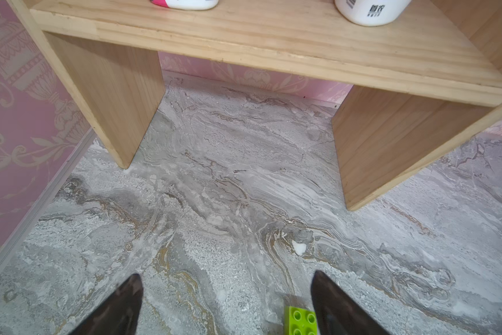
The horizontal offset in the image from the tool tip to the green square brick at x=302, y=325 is 8.5 cm right.
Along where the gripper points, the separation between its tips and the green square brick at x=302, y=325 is 6.2 cm.
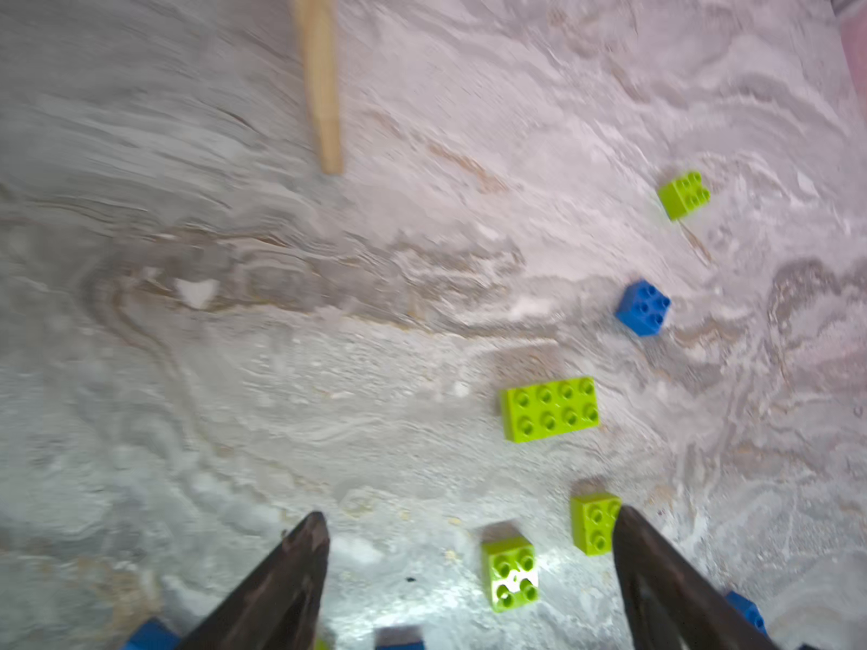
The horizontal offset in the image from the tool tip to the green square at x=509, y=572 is 2.3 cm right.
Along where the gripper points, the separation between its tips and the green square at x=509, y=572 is 7.7 cm.
